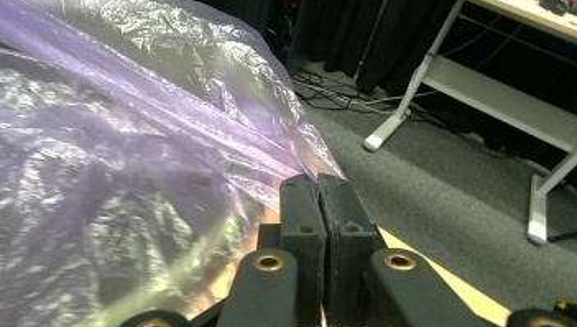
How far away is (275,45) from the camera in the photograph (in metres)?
1.68

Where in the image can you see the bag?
(83, 143)

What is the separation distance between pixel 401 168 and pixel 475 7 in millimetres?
743

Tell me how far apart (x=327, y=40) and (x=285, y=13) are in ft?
1.68

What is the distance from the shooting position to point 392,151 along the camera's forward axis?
65.76 inches

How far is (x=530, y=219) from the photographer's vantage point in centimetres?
148.0

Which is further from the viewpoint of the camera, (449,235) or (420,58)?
(420,58)

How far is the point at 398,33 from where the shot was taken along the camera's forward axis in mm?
1813

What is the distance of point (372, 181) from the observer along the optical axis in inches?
58.17

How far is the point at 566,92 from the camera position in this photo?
1.55 metres

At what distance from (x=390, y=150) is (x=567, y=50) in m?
0.79

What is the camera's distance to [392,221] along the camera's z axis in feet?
4.37

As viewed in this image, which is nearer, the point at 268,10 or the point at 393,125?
the point at 268,10

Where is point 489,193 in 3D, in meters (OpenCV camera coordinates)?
(0.895, 0.133, 1.602)

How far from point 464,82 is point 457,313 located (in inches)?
71.32

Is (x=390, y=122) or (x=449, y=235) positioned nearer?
(x=449, y=235)

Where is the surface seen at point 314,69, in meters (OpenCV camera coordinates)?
(0.150, -0.537, 2.075)

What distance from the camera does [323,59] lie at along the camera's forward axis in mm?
2131
